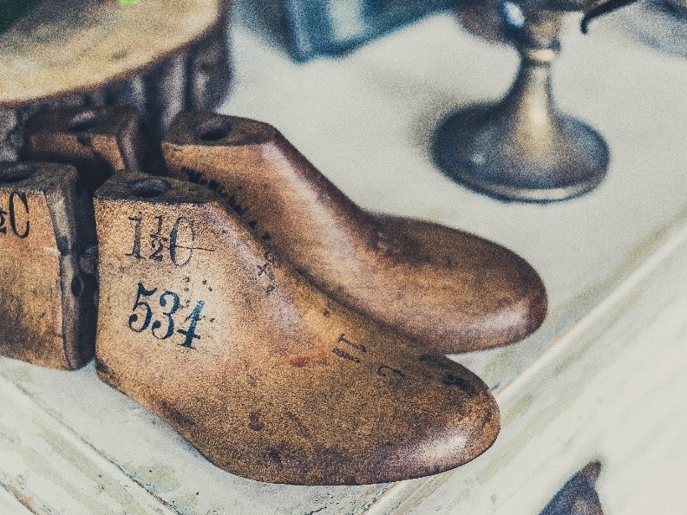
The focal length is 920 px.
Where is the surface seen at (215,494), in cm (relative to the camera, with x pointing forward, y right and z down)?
(43, -6, 11)

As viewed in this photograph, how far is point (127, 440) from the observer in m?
0.46

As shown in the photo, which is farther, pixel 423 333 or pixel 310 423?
pixel 423 333

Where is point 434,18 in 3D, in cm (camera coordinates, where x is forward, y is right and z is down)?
(85, 8, -22)

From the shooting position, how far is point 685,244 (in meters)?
0.60

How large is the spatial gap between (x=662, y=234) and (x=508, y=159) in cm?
11

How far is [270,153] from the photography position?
0.47 meters

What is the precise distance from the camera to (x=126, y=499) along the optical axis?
1.43 ft

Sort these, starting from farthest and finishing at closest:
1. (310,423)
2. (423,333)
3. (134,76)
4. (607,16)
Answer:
(607,16) > (134,76) > (423,333) > (310,423)

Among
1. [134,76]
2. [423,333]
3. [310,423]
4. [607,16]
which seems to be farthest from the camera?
[607,16]

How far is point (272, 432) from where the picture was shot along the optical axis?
0.42 meters

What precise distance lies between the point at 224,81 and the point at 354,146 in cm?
11

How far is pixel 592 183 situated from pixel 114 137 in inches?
13.3

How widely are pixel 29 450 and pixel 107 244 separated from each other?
0.12 metres

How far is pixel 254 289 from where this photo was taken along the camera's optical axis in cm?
43

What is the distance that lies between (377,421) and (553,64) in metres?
0.40

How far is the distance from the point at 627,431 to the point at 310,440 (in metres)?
0.28

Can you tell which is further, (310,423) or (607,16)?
(607,16)

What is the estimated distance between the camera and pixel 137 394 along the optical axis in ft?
1.49

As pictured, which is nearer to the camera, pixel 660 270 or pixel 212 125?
pixel 212 125

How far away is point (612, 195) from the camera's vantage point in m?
0.65

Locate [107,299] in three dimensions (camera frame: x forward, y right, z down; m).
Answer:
(0.44, -0.11, 0.02)

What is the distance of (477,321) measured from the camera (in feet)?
1.67
